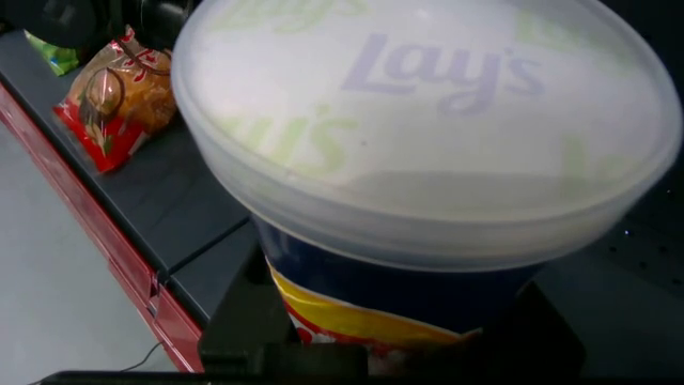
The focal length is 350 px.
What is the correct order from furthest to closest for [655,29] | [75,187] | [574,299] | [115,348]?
[115,348], [75,187], [574,299], [655,29]

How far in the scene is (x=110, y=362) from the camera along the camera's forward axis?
1.098 m

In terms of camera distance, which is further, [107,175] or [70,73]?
[70,73]

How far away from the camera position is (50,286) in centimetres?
126.2

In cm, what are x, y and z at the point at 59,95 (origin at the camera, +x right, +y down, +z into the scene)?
(-40.6, -14.1, 50.5)

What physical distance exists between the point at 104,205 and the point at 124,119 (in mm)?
101

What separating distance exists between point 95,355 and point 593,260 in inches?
53.49

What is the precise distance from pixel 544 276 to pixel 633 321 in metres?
0.069

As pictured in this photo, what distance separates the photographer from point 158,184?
0.383 metres

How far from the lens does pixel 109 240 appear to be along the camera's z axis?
1.127 feet

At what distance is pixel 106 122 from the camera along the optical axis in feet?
1.275

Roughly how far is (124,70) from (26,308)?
4.229 feet

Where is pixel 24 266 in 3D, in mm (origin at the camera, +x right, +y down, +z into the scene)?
(-1179, 271, 1308)

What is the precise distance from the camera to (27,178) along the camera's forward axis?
1.563 meters

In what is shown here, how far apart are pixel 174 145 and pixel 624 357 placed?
48.2 centimetres

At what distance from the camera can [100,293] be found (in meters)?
1.244

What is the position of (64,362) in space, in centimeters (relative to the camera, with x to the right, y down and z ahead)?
(-86.6, 52.5, 110.3)

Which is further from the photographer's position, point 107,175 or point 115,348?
point 115,348

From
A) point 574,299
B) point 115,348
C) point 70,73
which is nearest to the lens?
point 574,299

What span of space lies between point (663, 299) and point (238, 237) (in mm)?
375

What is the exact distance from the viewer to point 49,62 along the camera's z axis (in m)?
0.551

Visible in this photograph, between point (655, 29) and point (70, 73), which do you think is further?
point (70, 73)

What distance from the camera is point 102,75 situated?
1.298 feet
